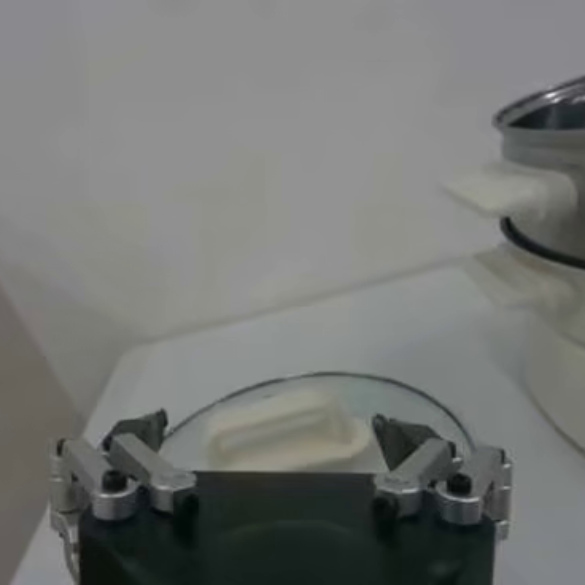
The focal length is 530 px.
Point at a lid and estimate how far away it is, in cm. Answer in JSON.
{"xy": [293, 423], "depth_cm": 37.0}
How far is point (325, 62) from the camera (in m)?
0.595
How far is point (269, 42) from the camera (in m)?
0.589
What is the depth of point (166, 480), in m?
0.154
